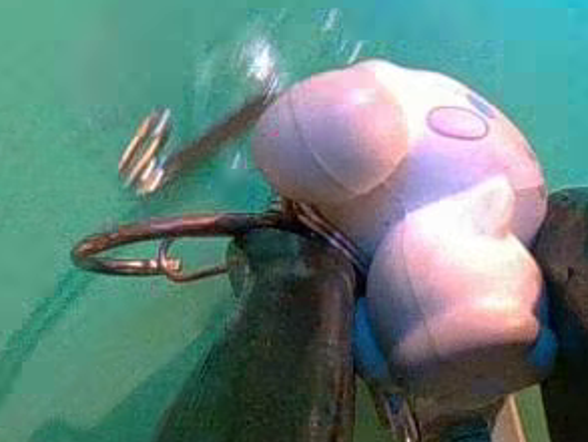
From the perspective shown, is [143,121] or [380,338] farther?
[143,121]

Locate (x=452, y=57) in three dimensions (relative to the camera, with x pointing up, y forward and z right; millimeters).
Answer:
(25, 124, 25)

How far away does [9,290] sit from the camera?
0.143m

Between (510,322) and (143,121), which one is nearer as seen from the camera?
(510,322)

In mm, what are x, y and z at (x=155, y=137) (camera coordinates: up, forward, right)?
(14, 135, -22)

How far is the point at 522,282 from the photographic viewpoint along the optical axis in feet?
0.273

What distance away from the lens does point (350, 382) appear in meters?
0.073

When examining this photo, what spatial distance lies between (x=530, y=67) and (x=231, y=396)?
7.8 centimetres

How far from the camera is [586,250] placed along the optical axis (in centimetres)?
8.1

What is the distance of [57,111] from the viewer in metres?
0.138

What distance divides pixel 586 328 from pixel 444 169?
0.025 metres

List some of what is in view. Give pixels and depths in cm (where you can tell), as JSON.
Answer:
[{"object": "ring", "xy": [159, 248]}, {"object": "hook", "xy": [213, 137], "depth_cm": 13.3}, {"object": "keys", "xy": [406, 232], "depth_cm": 8.7}]

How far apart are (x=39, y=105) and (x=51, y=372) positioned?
0.045 meters

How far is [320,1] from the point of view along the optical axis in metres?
0.128

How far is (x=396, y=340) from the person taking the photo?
8.6 centimetres

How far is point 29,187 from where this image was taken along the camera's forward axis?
140 millimetres

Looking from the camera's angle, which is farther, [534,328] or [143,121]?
[143,121]
